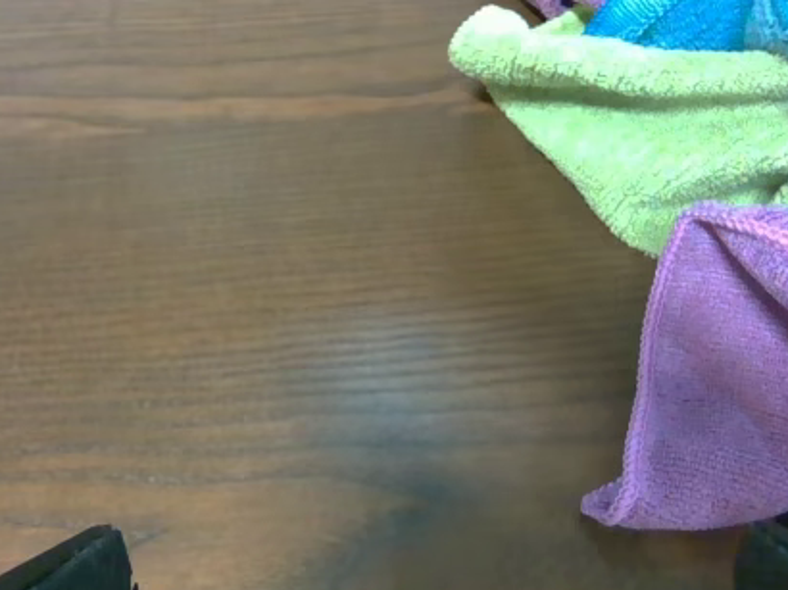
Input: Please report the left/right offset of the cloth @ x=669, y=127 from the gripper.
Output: Close to 86 millimeters to the right.
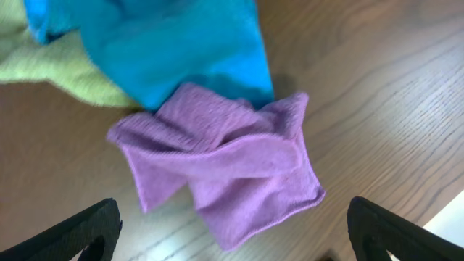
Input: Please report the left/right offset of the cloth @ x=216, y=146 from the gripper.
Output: Close to 11 millimeters to the left.
